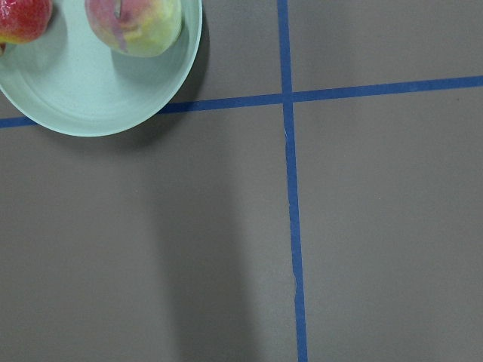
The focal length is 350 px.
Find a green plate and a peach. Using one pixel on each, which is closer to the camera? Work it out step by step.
Green plate: pixel (83, 99), depth ~ 36.6 cm
Peach: pixel (136, 23), depth ~ 29.2 cm
Compare the depths: 29.2 < 36.6
Answer: peach
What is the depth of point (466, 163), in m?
0.341
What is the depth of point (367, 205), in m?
0.354
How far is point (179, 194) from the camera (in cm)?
37.2
